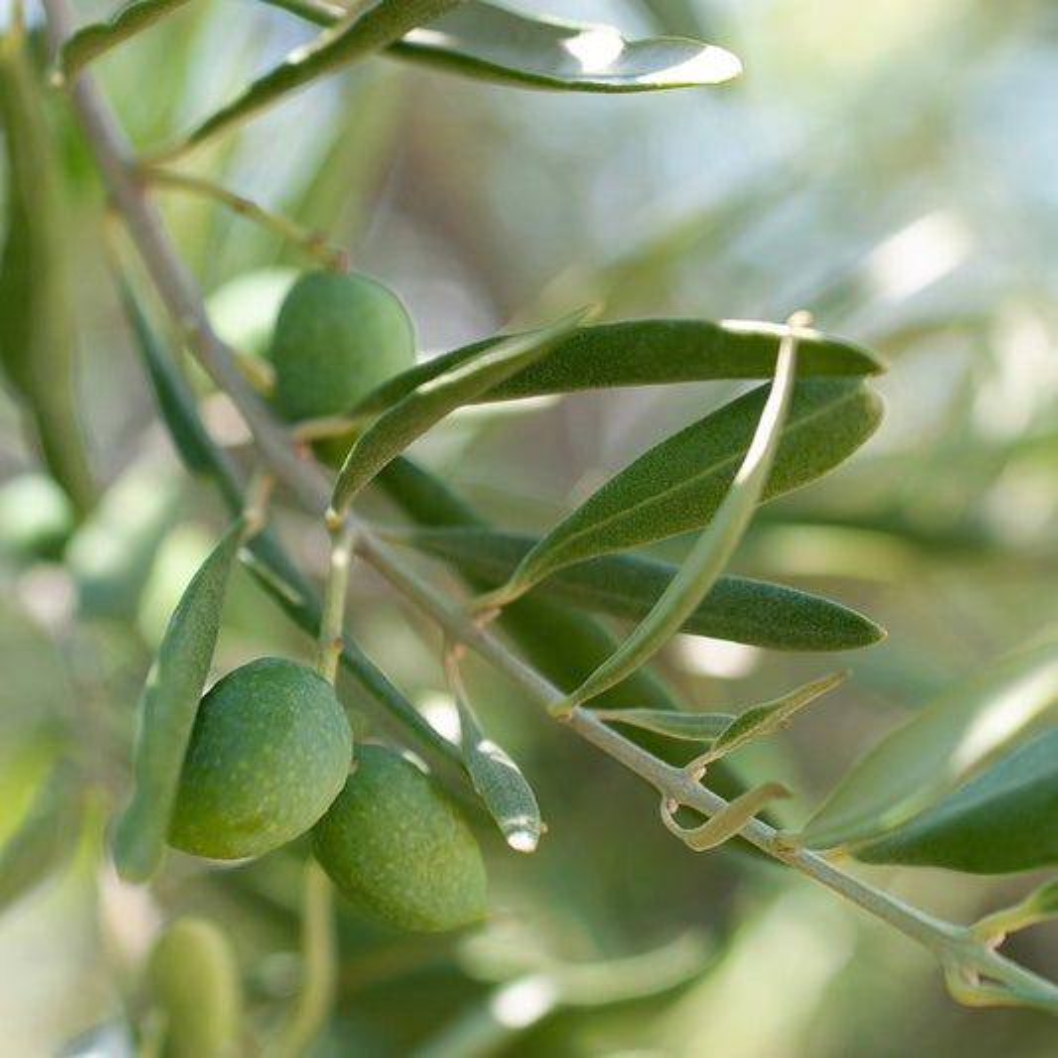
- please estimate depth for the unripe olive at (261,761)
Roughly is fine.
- 7 in.
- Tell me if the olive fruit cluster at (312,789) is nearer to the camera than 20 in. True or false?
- true
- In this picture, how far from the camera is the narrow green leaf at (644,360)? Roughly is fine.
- 8 in, roughly.
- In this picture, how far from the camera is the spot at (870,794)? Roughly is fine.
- About 8 in.
